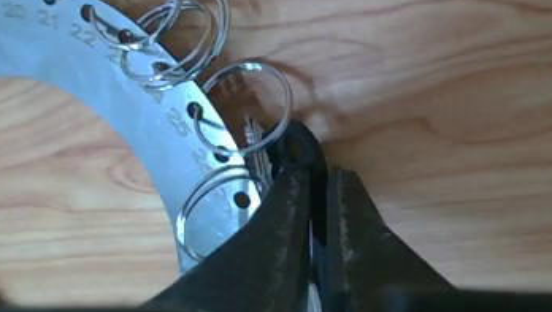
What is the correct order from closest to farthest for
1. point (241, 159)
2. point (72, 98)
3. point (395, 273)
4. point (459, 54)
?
point (395, 273) → point (459, 54) → point (241, 159) → point (72, 98)

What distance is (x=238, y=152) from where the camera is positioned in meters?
0.154

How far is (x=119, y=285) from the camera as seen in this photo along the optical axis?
19.6 cm

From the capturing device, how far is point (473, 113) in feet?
0.452

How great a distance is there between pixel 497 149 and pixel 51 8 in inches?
4.25

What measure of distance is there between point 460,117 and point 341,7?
3.4 centimetres

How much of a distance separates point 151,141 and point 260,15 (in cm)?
4.3

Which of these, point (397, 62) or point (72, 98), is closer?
point (397, 62)

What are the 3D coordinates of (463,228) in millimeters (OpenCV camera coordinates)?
(41, 16, 148)

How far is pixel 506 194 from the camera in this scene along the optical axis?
0.141 metres

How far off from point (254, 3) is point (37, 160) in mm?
82

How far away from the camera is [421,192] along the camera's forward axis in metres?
0.149

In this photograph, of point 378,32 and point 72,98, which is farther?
point 72,98

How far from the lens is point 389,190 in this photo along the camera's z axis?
0.499 feet

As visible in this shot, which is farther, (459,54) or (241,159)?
(241,159)

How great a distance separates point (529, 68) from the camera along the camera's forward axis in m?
0.130

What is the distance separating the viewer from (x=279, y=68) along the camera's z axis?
5.99 inches

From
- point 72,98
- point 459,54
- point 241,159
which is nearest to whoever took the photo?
point 459,54

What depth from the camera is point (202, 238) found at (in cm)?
16.9

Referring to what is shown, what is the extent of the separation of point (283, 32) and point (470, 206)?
0.055 meters

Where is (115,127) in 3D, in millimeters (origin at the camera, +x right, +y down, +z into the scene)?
(-41, -8, 177)

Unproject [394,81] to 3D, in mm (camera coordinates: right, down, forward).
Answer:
(25, -16, 142)

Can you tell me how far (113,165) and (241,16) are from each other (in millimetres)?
57
